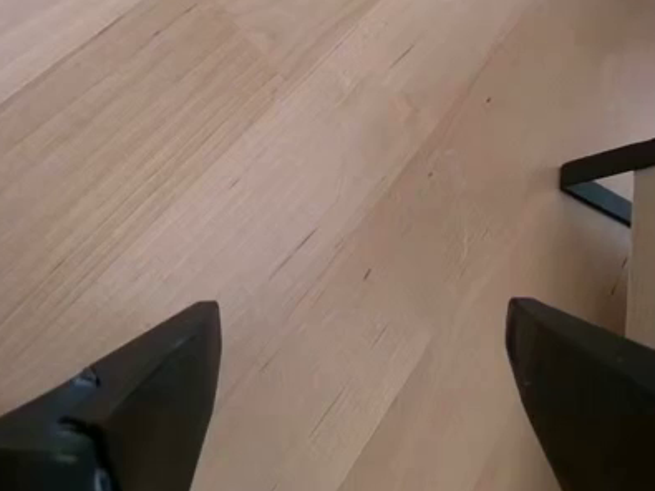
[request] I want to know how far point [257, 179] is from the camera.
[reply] 162 millimeters
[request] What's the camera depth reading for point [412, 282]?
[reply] 187 millimeters
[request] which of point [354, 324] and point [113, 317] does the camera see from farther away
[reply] point [354, 324]
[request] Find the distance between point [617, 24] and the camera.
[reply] 271 millimeters
